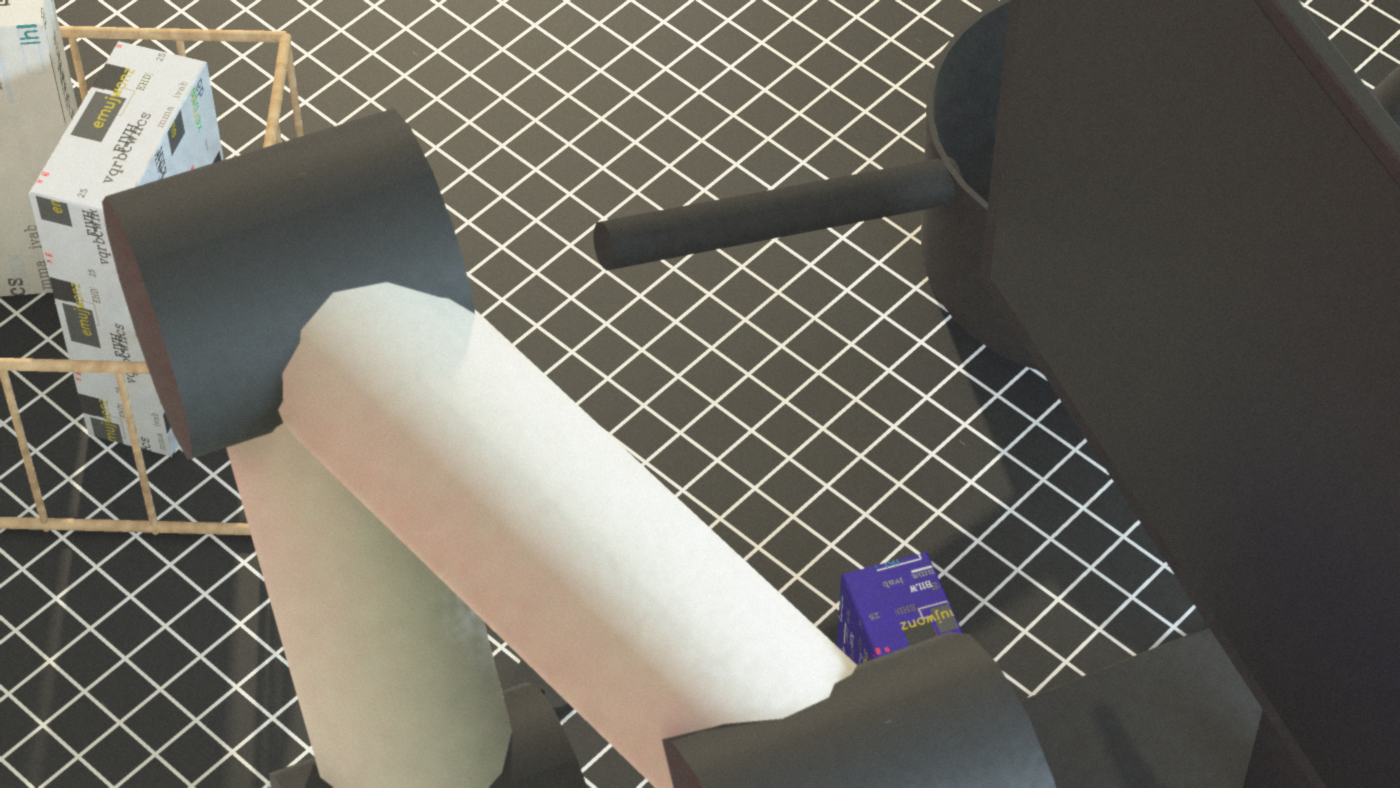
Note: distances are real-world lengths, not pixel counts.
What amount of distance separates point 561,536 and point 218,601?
0.445 meters

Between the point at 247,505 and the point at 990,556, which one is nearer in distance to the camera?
the point at 247,505

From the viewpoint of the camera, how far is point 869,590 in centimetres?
132.2

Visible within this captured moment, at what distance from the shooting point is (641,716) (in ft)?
3.285

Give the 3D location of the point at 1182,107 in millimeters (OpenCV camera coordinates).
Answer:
(172, -102, 1151)

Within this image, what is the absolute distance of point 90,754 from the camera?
1.374 meters

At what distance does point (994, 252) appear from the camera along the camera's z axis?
1.374m

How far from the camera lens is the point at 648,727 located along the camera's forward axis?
1.001 m

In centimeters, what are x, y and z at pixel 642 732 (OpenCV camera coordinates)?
(-1.8, 10.5, 100.4)

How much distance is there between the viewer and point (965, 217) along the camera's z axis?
1457 mm

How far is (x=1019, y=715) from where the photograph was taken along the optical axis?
980 millimetres

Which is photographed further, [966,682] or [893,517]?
[893,517]

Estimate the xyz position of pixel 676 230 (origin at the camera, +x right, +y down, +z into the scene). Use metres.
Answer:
(-0.010, -0.071, 1.399)

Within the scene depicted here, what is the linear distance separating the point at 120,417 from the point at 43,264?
10.1cm

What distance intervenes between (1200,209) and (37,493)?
0.549 m

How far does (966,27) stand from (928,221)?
0.092 m

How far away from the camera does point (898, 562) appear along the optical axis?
52.40 inches

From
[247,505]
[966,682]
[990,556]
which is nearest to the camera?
[966,682]

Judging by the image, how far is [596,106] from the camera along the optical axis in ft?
5.261

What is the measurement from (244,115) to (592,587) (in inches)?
25.73

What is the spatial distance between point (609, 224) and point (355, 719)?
13.28 inches

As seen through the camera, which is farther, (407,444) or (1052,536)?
(1052,536)

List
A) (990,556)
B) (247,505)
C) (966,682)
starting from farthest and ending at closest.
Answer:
1. (990,556)
2. (247,505)
3. (966,682)
